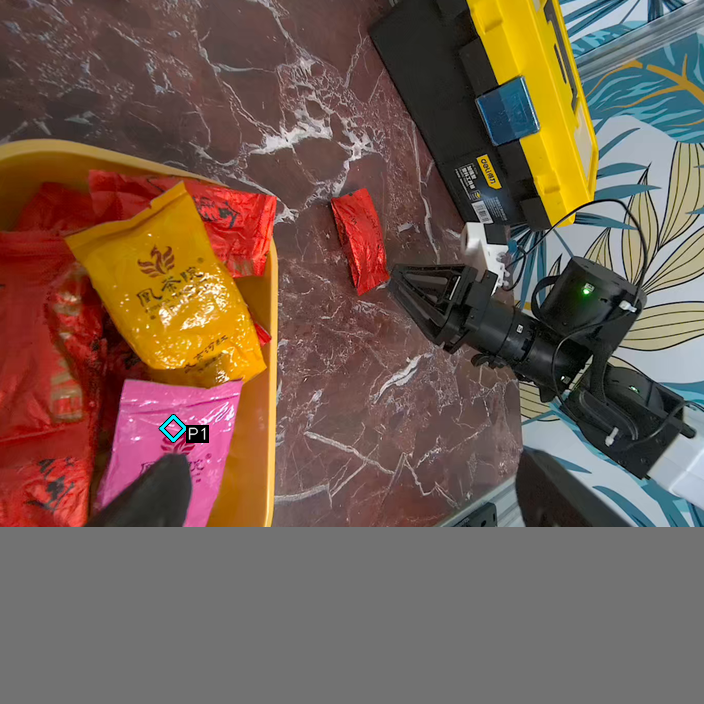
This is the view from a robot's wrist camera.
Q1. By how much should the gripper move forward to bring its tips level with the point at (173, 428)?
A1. 5.5 centimeters.

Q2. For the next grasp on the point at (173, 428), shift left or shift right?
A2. Left.

